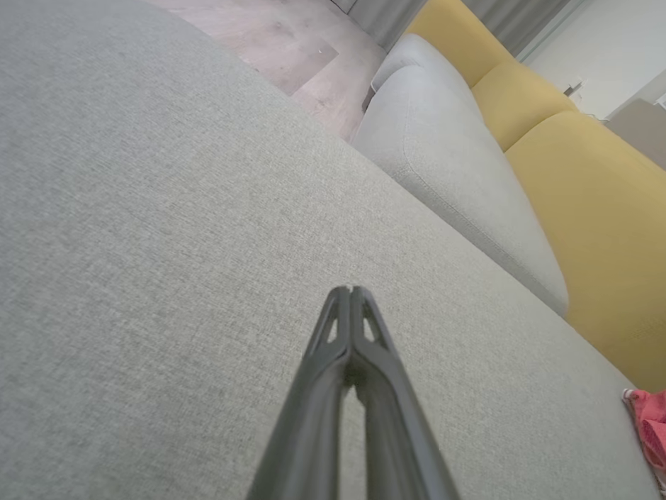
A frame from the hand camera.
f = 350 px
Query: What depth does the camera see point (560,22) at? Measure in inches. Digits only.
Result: 109.9
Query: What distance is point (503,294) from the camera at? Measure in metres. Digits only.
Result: 0.390
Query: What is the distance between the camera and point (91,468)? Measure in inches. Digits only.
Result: 4.5
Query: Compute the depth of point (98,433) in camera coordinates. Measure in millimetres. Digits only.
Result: 120
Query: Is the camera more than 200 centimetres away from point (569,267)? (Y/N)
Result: N
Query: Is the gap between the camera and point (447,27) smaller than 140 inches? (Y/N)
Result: Y
